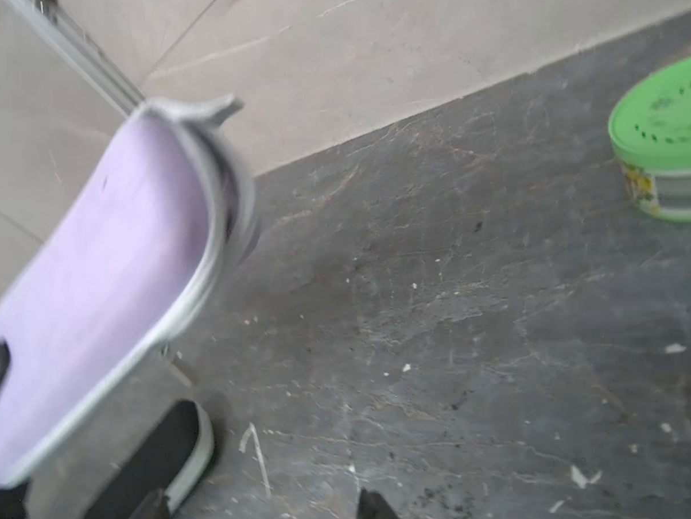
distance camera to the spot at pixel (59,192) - 0.571 metres.
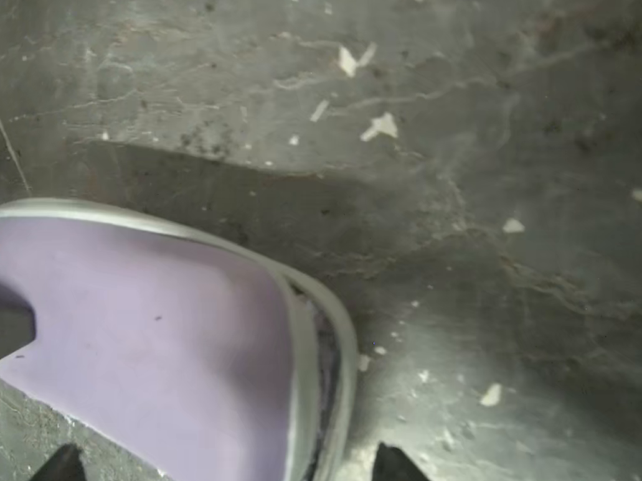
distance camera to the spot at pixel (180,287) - 0.128 metres.
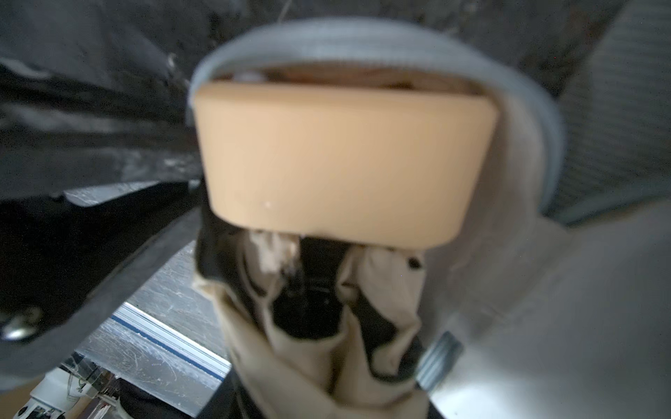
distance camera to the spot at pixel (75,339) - 0.061 metres.
